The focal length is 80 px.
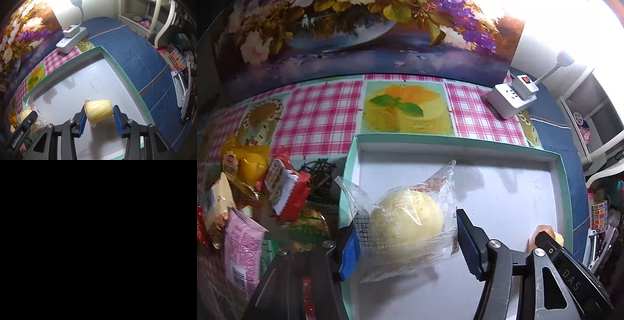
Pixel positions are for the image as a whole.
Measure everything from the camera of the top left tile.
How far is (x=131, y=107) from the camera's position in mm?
139

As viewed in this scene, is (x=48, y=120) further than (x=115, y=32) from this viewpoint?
No

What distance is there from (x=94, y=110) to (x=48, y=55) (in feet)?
0.862

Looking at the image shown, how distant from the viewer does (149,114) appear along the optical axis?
106 mm

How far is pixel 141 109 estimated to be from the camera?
0.417 feet

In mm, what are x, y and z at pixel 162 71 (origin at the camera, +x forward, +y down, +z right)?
(155, -44, 177)

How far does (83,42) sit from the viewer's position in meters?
0.212

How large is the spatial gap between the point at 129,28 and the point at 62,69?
0.945 feet

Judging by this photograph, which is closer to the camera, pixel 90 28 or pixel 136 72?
pixel 136 72

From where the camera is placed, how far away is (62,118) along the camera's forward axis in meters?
0.145

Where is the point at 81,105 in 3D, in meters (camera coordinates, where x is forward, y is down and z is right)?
(0.151, 0.039, -0.037)

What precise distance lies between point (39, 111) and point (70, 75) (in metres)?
0.140

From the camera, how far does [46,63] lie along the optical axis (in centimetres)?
20.5

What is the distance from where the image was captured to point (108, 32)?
21.7cm

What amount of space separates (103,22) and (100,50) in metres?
0.216

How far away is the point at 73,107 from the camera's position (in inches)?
5.94

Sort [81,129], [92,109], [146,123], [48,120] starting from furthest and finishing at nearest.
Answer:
[48,120], [146,123], [92,109], [81,129]
